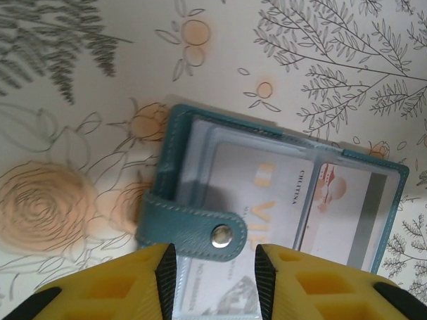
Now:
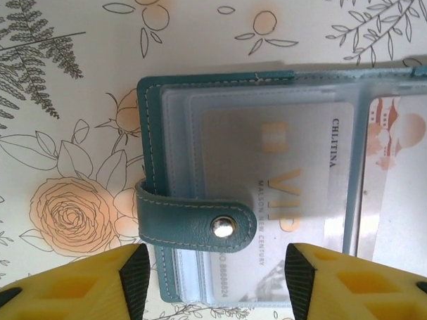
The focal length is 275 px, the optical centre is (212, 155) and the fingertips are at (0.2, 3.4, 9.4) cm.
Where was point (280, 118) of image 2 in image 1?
[271, 161]
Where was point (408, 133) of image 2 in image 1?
[337, 190]
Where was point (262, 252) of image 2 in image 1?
[231, 268]
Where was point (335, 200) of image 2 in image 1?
[290, 230]
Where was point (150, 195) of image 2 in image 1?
[161, 200]
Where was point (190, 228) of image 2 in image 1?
[194, 234]
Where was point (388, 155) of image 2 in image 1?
[325, 202]
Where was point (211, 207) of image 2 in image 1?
[215, 216]
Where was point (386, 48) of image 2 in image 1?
[325, 132]
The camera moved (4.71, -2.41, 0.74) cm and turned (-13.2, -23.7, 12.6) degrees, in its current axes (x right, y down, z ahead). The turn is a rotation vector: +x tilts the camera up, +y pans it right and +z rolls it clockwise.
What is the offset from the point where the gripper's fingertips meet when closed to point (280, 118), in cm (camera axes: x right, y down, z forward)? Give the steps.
Same point in image 1: (271, 161)
Lens distortion: small
Without the rotation = (271, 161) rotated by (13.2, 23.7, -12.6) degrees = (406, 60)
Shift in x = 406 − 280 = 126 px
Pixels from centre = 406 − 212 = 194 px
Depth = (focal length × move right − pixels from centre × move ahead) ÷ shift = (275 × 4.71 − 194 × 0.74) ÷ 126 = (1295.25 − 143.56) ÷ 126 = 1151.69 ÷ 126 = 9.1 cm
Right of the camera = (x − centre x) × depth ÷ focal length = (280 − 212) × 9.1 ÷ 275 = 2.3 cm
Down from the camera = (y − centre y) × depth ÷ focal length = (118 − 155) × 9.1 ÷ 275 = -1.2 cm
From the fingertips = (right, down, depth) − fingertips = (2.3, -1.2, 9.1) − (0.2, 3.4, 9.4) = (2.1, -4.6, -0.3) cm
Would the fingertips close on that exact spot? no
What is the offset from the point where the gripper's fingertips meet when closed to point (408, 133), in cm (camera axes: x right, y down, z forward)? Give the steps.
Same point in image 1: (337, 190)
Lens distortion: small
Without the rotation = (337, 190) rotated by (13.2, 23.7, -12.6) degrees = (520, 72)
Shift in x = 520 − 408 = 112 px
Pixels from centre = 520 − 212 = 308 px
Depth = (focal length × move right − pixels from centre × move ahead) ÷ shift = (275 × 4.71 − 308 × 0.74) ÷ 112 = (1295.25 − 227.92) ÷ 112 = 1067.33 ÷ 112 = 9.5 cm
Right of the camera = (x − centre x) × depth ÷ focal length = (408 − 212) × 9.5 ÷ 275 = 6.8 cm
Down from the camera = (y − centre y) × depth ÷ focal length = (133 − 155) × 9.5 ÷ 275 = -0.8 cm
From the fingertips = (right, down, depth) − fingertips = (6.8, -0.8, 9.5) − (0.2, 3.4, 9.4) = (6.6, -4.2, 0.1) cm
Would the fingertips close on that exact spot? no
